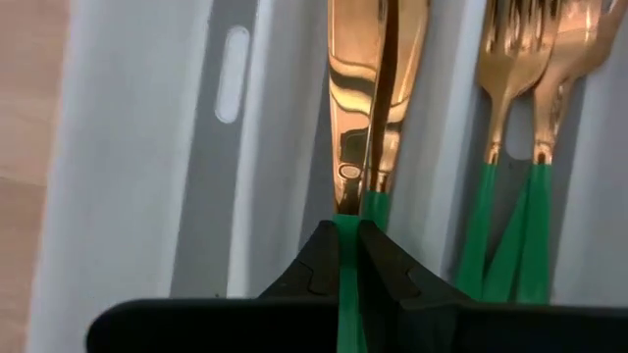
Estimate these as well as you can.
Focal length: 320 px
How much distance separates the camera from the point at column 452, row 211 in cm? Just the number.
11.5
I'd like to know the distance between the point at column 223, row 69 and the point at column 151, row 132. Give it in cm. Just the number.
4.2
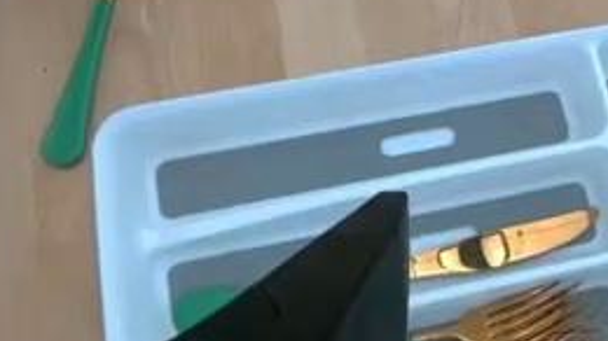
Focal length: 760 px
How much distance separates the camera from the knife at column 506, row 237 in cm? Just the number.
40.6
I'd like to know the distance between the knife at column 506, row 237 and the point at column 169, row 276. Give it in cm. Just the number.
17.8
